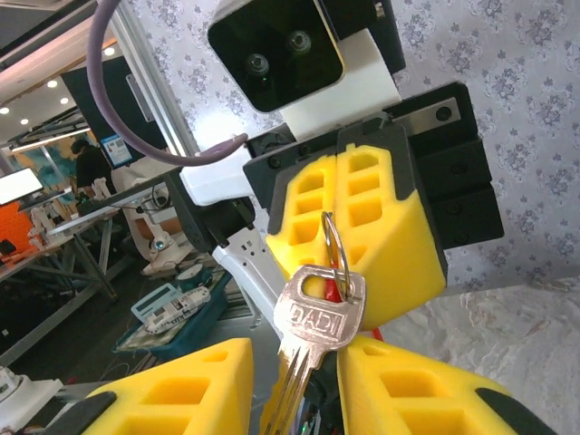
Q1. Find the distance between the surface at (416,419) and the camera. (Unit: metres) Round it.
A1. 0.06 m

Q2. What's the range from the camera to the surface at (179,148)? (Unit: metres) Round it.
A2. 0.74 m

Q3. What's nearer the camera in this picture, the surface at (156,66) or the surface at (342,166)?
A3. the surface at (342,166)

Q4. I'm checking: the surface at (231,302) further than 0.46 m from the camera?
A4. yes

